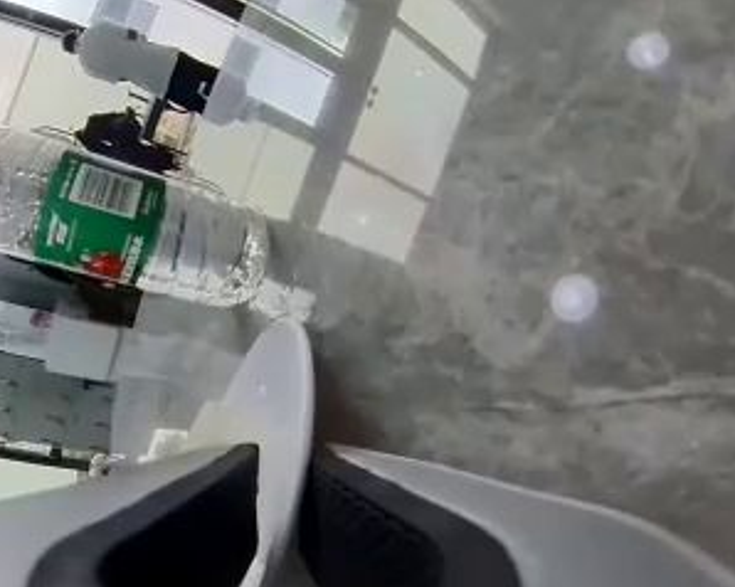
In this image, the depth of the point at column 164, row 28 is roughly 252.3 cm.
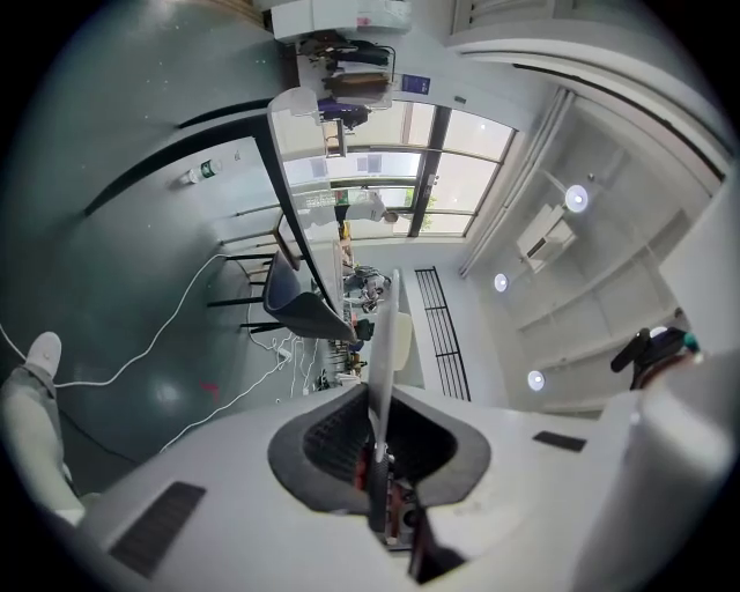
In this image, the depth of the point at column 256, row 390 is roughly 111.3 cm.
